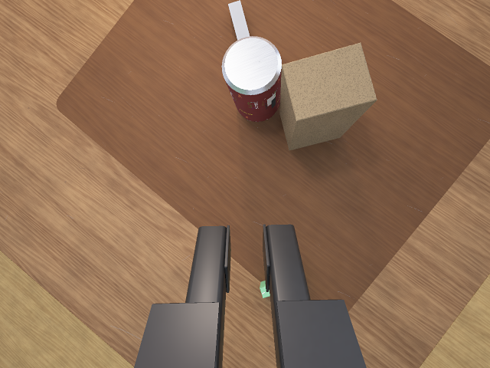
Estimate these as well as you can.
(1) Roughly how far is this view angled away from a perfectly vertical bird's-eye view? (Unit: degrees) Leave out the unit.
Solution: 7
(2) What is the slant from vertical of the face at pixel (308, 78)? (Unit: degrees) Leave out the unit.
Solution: 90
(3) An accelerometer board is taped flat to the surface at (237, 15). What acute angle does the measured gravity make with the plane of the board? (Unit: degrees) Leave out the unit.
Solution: 90
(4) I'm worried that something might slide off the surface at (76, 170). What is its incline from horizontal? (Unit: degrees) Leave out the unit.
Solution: 0
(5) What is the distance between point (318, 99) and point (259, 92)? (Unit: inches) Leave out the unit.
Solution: 3.0
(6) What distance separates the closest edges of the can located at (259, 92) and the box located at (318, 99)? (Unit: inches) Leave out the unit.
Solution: 0.2
